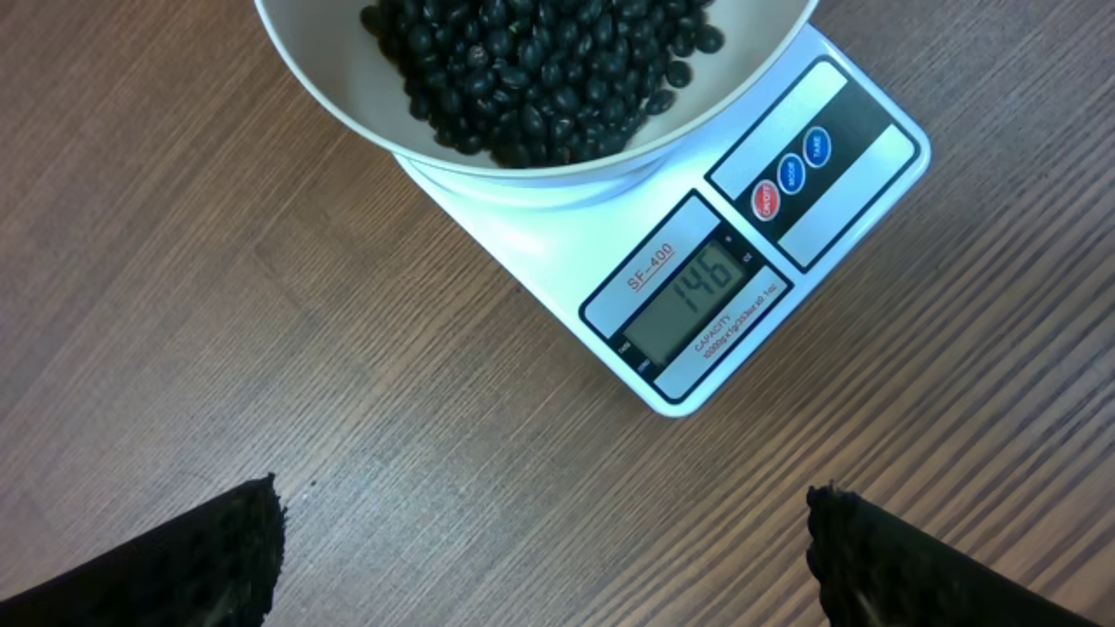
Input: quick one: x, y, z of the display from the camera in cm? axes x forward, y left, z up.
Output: (22.3, -4.7, 0.1)
